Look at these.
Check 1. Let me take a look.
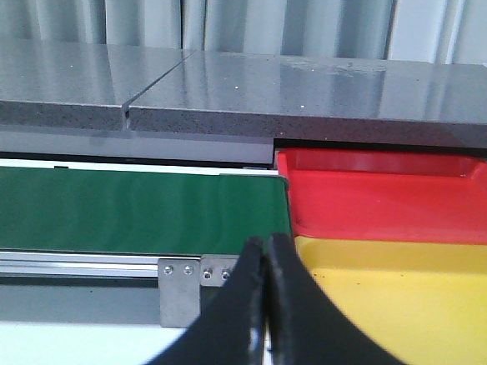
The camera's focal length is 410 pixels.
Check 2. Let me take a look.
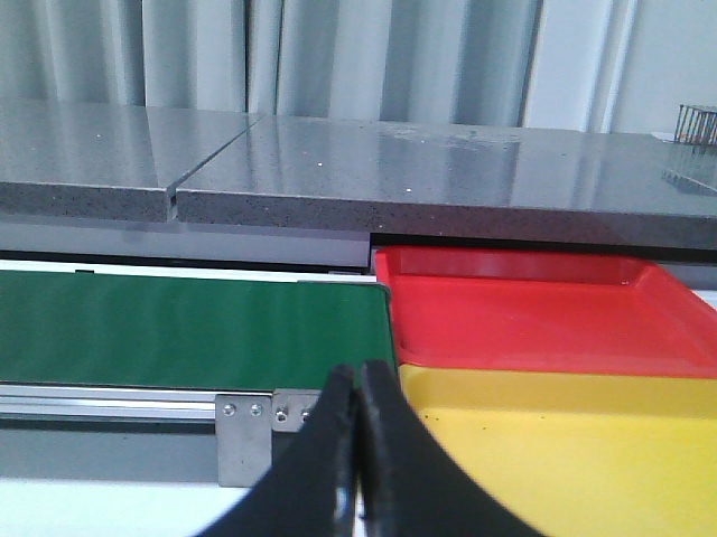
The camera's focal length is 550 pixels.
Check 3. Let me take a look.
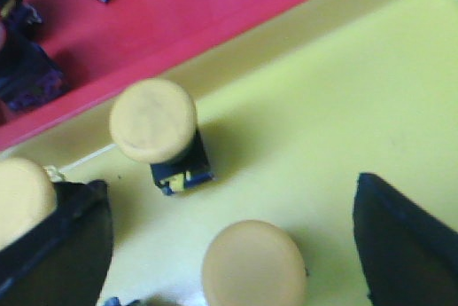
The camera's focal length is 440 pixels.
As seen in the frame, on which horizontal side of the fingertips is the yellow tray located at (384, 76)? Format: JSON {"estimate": "right"}
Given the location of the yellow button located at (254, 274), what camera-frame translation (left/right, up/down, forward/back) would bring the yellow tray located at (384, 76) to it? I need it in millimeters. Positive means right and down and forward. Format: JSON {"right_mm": -85, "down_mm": 75, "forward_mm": -105}
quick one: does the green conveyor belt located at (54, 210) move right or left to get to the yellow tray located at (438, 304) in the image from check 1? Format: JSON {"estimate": "right"}
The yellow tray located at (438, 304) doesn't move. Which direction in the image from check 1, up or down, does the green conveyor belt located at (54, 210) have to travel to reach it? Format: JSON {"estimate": "down"}
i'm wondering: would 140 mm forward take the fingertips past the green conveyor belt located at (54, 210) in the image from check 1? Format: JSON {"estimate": false}
